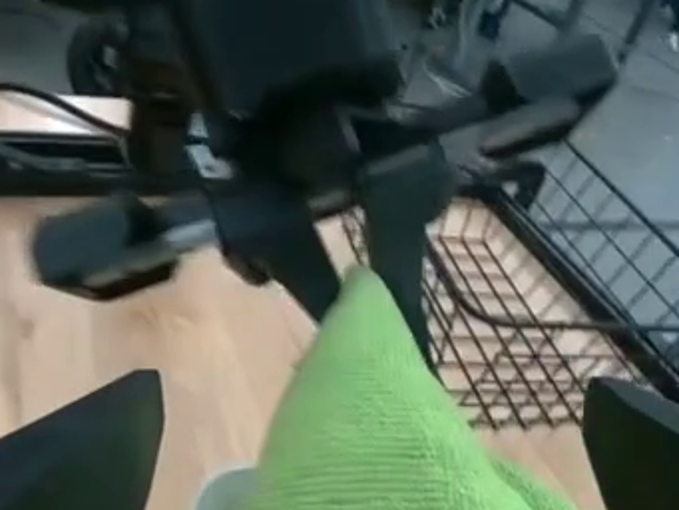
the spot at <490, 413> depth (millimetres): 468
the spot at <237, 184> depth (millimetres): 188
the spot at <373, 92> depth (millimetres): 176
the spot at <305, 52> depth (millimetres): 166
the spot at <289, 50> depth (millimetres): 167
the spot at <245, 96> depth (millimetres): 170
